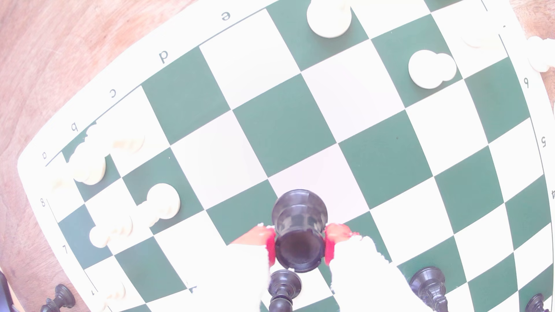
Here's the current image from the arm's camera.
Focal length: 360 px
So is point <427, 77> further from the camera than 10 in, would you say?
No.
What's the depth to the rook at <299, 230>?
Approx. 4.2 in.
Tell me the distance between point <510, 249> and the rook at <299, 230>.
Approx. 6.2 in.
For this image, determine the depth of point <510, 249>.
Approx. 7.0 in.
does point <96, 170> sit further than 8.7 in away from the lens
No.
What is the distance between the camera and point <538, 267>?
Approx. 7.0 in.
What's the depth to point <468, 296>?
Approx. 7.2 in.
